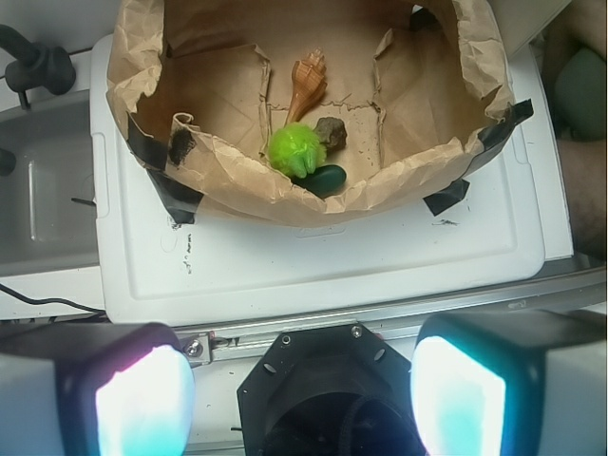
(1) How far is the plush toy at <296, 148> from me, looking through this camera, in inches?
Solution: 9.2 inches
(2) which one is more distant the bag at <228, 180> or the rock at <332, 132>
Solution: The rock
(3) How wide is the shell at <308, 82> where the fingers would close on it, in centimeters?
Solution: 3.0 centimeters
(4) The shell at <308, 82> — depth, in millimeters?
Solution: 273 millimeters
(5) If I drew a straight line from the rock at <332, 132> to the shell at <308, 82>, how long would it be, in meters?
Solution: 0.051 meters
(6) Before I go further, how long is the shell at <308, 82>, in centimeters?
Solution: 5.5 centimeters
